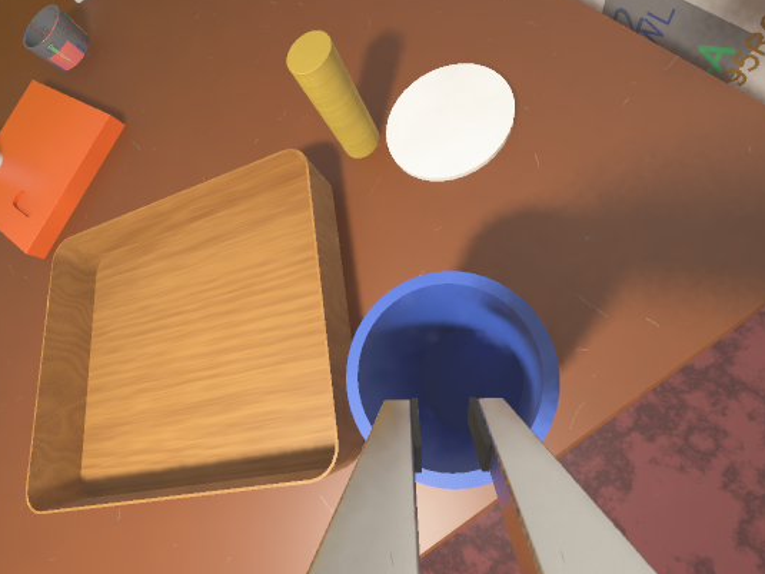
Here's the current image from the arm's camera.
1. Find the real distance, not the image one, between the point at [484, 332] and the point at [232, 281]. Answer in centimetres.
about 18.9 centimeters
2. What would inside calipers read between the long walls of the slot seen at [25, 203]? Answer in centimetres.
about 1.9 centimeters
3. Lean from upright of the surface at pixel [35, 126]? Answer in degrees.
about 90°
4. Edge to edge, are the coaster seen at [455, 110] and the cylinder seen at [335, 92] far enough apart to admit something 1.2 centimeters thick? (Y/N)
N
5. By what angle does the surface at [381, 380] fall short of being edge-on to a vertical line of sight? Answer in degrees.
about 1°
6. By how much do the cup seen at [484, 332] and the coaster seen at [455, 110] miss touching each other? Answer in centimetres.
about 9.5 centimeters
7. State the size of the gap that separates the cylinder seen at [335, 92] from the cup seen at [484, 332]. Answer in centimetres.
about 13.6 centimeters
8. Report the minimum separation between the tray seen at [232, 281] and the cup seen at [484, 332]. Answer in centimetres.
about 3.6 centimeters
